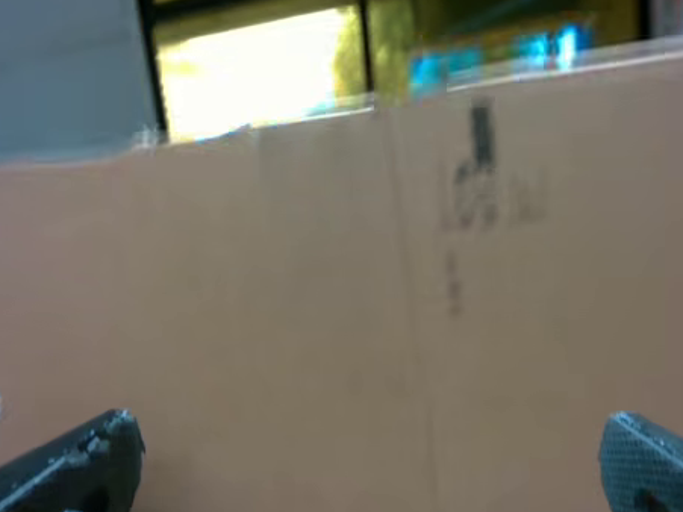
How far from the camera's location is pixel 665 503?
73mm

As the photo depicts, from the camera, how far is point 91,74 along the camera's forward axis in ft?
9.960

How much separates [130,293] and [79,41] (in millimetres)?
2960

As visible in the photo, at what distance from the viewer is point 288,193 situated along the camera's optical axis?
0.566m

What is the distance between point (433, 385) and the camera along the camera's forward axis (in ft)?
1.903

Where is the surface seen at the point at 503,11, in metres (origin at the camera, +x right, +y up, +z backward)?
(0.993, 1.495, -2.936)

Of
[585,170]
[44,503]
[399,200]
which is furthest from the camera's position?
[399,200]

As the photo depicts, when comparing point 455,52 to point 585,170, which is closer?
point 585,170

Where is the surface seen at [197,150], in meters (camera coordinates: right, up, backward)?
(-0.169, 0.124, -0.591)

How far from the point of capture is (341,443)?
645 mm

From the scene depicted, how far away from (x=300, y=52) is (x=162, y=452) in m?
2.874

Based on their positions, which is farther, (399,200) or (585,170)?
(399,200)

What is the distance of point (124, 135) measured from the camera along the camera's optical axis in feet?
10.117

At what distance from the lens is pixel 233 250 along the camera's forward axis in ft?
2.011

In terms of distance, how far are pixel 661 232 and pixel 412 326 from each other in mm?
273

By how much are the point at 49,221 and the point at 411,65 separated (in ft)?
9.322

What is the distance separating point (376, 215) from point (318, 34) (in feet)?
9.518

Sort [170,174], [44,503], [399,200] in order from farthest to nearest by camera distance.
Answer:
[170,174]
[399,200]
[44,503]

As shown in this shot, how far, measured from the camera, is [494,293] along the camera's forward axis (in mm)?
526

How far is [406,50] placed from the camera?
10.245 feet

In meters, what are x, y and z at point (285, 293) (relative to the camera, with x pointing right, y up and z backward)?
(-0.067, -0.045, -0.605)

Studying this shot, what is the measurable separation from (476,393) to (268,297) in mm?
275

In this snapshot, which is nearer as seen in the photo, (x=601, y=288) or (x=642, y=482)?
(x=642, y=482)
